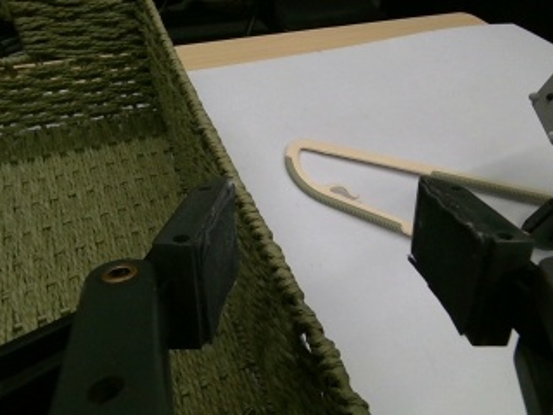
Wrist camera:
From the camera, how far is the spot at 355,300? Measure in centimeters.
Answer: 25.7 centimeters
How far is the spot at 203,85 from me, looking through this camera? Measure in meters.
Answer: 0.415 meters
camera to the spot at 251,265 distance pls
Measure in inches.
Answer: 6.3 inches
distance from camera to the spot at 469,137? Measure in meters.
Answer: 0.389 meters
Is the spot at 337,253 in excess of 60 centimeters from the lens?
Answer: no
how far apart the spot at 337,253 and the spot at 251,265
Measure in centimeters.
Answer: 13.6 centimeters
